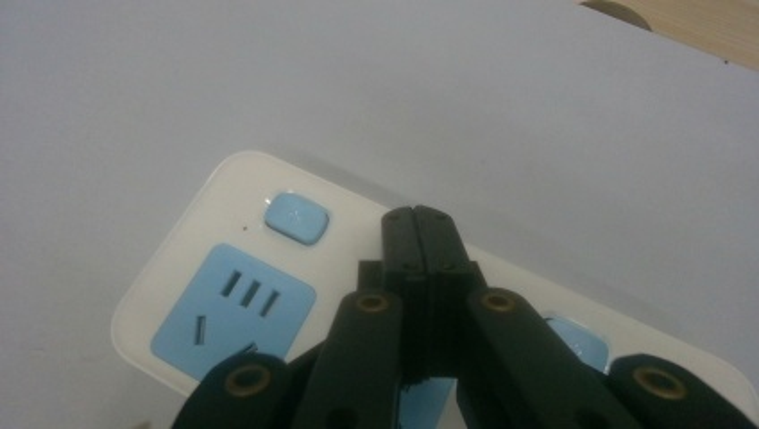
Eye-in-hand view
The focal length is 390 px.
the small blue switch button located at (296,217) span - 18 millimetres.
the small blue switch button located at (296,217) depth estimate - 115 millimetres.
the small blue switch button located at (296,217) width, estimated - 12 millimetres.
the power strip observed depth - 110 millimetres.
